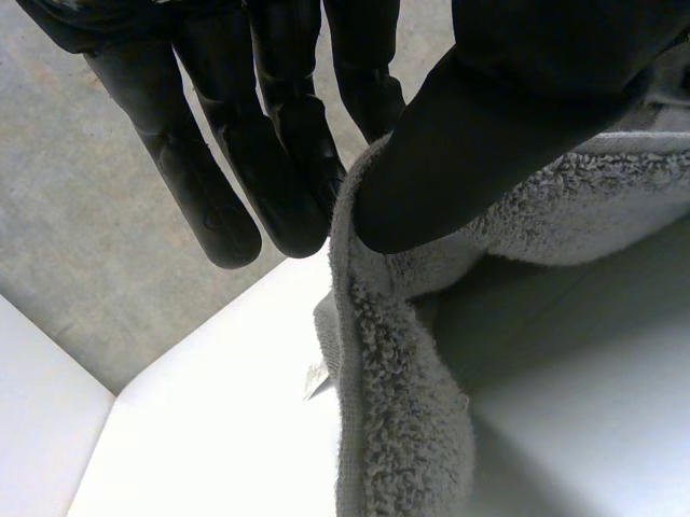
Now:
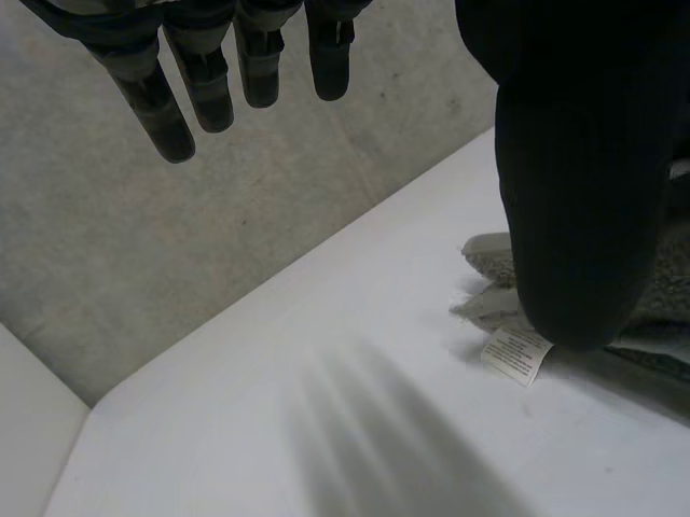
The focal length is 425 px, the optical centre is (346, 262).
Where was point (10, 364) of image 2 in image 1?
[44, 359]
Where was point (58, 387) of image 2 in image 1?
[87, 378]
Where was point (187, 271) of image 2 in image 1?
[193, 270]
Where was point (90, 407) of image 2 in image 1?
[115, 396]
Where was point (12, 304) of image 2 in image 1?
[42, 307]
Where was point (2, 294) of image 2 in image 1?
[33, 299]
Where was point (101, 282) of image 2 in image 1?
[118, 284]
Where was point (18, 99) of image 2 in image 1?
[36, 126]
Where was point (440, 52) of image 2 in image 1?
[415, 51]
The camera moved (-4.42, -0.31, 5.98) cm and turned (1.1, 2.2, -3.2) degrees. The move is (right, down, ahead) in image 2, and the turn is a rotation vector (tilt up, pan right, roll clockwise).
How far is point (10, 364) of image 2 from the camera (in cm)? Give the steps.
In image 1: (44, 359)
Lens distortion: small
Without the rotation = (44, 359) rotated by (-1.1, -2.2, 3.2) degrees = (12, 352)
Parallax in y = 352 - 364 = -12 px
Pixels from centre = 352 - 262 = 90 px
Depth = (focal length × move down - pixels from centre × move ahead) / parallax = (425 × (-0.31) - 90 × 5.98) / (-12) = (-131.75 - 538.2) / (-12) = -669.95 / (-12) = 55.8 cm
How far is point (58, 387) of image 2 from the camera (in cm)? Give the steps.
In image 1: (87, 378)
Lens distortion: small
Without the rotation = (87, 378) rotated by (-1.1, -2.2, 3.2) degrees = (56, 374)
Parallax in y = 374 - 387 = -13 px
Pixels from centre = 374 - 262 = 112 px
Depth = (focal length × move down - pixels from centre × move ahead) / parallax = (425 × (-0.31) - 112 × 5.98) / (-13) = (-131.75 - 669.76) / (-13) = -801.51 / (-13) = 61.7 cm
